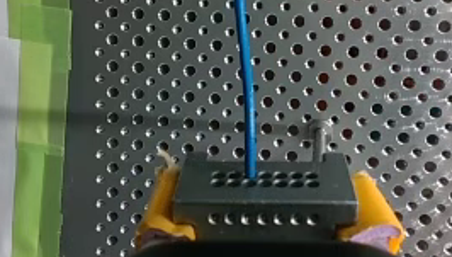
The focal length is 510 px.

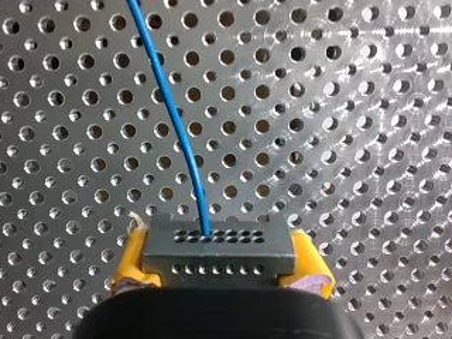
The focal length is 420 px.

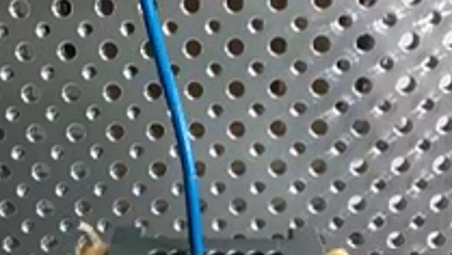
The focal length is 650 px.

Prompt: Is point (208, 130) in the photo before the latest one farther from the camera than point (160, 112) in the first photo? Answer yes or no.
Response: no

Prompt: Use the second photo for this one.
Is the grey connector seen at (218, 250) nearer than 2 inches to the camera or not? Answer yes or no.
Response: no

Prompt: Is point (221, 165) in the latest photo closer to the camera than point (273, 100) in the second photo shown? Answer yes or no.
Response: no

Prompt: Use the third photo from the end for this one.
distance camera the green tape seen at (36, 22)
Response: 15.8 inches

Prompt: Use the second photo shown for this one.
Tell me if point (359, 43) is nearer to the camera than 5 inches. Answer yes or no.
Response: no

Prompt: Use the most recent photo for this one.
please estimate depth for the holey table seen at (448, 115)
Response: 12.5 inches

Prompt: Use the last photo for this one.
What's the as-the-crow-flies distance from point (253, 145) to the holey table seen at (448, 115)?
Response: 3.7 inches

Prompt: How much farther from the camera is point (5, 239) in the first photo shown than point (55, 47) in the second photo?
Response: 8.0 inches

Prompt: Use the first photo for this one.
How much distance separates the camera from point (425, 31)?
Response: 13.7 inches

